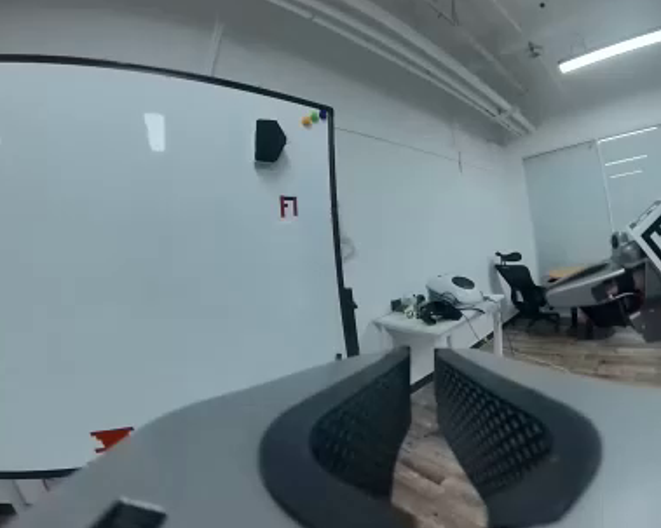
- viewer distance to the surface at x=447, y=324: 1.51 m.
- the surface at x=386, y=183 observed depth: 2.11 m.
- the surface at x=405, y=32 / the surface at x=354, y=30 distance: 0.37 m.
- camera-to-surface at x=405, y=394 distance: 0.10 m.
